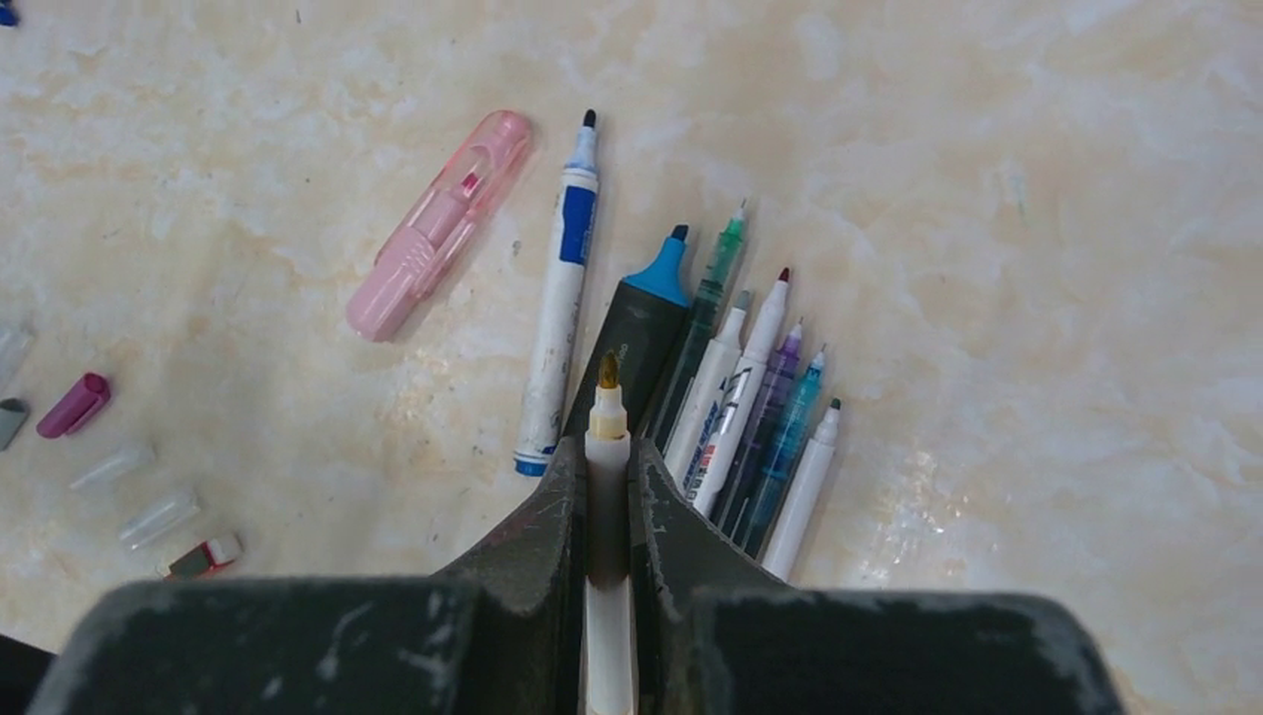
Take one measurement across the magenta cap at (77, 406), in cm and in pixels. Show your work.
True span ≈ 4.2 cm
Endpoints: (47, 437), (105, 379)
Span in pixels = sqrt((105 - 47)^2 + (437 - 379)^2) = 82 px
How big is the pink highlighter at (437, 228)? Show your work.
True span ≈ 10.8 cm
Endpoints: (359, 332), (522, 116)
Span in pixels = sqrt((522 - 359)^2 + (332 - 116)^2) = 271 px
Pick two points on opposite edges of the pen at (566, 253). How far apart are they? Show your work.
True span ≈ 13.9 cm
Endpoints: (531, 476), (590, 109)
Span in pixels = sqrt((590 - 531)^2 + (476 - 109)^2) = 372 px
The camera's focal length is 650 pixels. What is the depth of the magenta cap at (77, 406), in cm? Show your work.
Depth = focal length * true span / span in pixels = 650 * 4.2 / 82 = 33.3 cm
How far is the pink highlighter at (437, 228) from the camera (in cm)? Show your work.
Depth = focal length * true span / span in pixels = 650 * 10.8 / 271 = 25.9 cm
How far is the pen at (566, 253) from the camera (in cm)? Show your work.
Depth = focal length * true span / span in pixels = 650 * 13.9 / 372 = 24.3 cm
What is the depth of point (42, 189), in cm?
33.3
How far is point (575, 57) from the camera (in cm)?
25.3
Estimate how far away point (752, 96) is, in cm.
23.4
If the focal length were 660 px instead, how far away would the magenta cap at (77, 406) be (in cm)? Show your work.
Depth = focal length * true span / span in pixels = 660 * 4.2 / 82 = 33.8 cm
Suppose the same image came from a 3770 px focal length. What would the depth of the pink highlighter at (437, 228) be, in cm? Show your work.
Depth = focal length * true span / span in pixels = 3770 * 10.8 / 271 = 150.2 cm
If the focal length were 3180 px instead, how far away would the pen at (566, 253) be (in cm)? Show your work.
Depth = focal length * true span / span in pixels = 3180 * 13.9 / 372 = 118.8 cm
